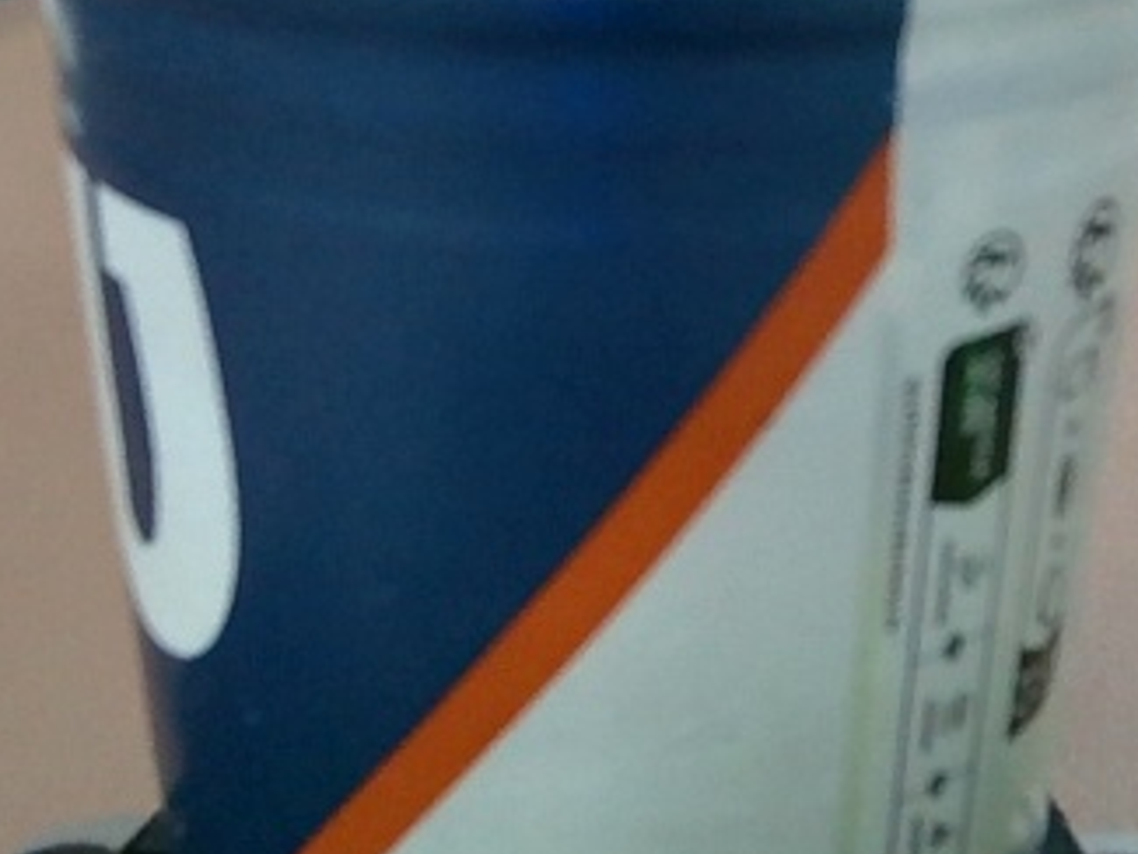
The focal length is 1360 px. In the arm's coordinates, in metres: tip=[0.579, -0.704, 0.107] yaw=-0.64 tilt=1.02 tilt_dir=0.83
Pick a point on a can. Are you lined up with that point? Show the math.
Can: pixel (611, 176)
Going straight down, the gripper lands: below the picture
Offset right in the picture ≈ -0.012 m
Offset up in the picture ≈ -0.036 m, ignoring height (the point only appears above the landing spot because of the viewpoint)
Picture right, in the arm's axes = (cos(yaw), sin(yaw)) = (cos(-0.64), sin(-0.64)) = (0.802, -0.597)
Picture up, in the arm's axes = (-sin(yaw), cos(yaw)) = (0.597, 0.802)
Move = offset right × picture right + offset up × picture up = -0.012 × (0.802, -0.597) + (-0.036) × (0.597, 0.802) = (-0.031, -0.022) m
Goal = tip + move = (0.579, -0.704) + (-0.031, -0.022) = (0.548, -0.726) m
Length of the move = √((-0.031)² + (-0.022)²) = 0.038 m
Lined up (within 0.02 m)? 0.038 ≥ 0.02, so no
